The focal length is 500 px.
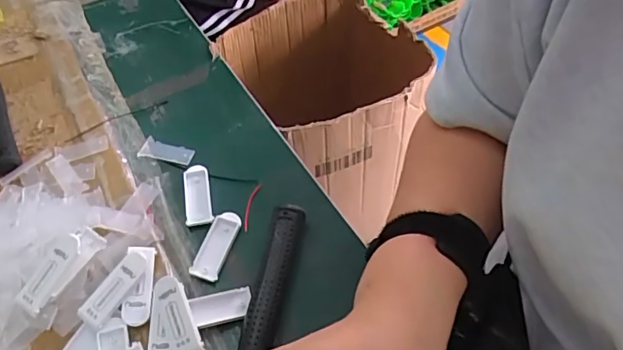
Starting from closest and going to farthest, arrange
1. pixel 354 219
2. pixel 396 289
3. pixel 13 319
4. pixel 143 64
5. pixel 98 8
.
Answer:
pixel 396 289
pixel 13 319
pixel 143 64
pixel 98 8
pixel 354 219

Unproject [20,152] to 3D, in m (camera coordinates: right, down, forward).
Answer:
(-0.265, -0.020, 0.427)

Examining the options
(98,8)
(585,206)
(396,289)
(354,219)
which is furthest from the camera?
(354,219)

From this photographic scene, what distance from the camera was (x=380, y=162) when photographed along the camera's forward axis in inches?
36.44

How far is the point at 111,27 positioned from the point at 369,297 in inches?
17.06

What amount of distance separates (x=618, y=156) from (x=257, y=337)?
21.8 cm

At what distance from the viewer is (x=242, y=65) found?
3.266 feet

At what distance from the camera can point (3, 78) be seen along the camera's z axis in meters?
0.477

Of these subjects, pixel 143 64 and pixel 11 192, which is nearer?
pixel 11 192

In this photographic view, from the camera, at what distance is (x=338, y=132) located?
0.797 m

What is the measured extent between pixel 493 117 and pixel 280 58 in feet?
2.418

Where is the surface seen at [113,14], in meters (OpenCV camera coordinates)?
(-0.232, -0.187, 0.555)

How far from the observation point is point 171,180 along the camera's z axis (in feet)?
1.368

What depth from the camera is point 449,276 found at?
11.38 inches

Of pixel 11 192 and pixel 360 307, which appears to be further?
pixel 11 192

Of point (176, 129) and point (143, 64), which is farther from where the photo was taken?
point (143, 64)

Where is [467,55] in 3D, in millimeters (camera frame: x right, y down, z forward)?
(98, -78, 337)

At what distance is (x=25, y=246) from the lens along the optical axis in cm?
34.3

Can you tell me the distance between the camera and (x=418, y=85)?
0.816m

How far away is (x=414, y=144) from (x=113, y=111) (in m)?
0.280

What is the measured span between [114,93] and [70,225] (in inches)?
6.62

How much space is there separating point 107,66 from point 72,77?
39 mm

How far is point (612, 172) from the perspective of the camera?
0.771 feet
